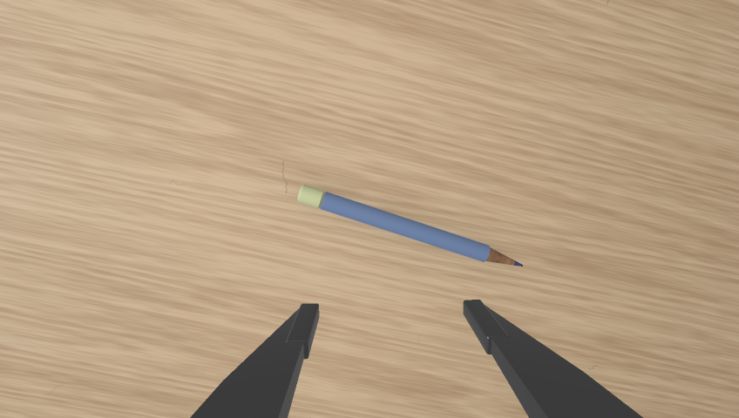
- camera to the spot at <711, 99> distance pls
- about 19.4cm
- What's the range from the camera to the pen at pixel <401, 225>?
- about 18.4cm
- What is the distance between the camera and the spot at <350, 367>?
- about 20.2cm
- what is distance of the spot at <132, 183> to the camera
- about 18.4cm
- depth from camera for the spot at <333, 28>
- about 18.0cm
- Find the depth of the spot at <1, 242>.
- about 18.5cm
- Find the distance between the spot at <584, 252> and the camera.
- about 20.0cm
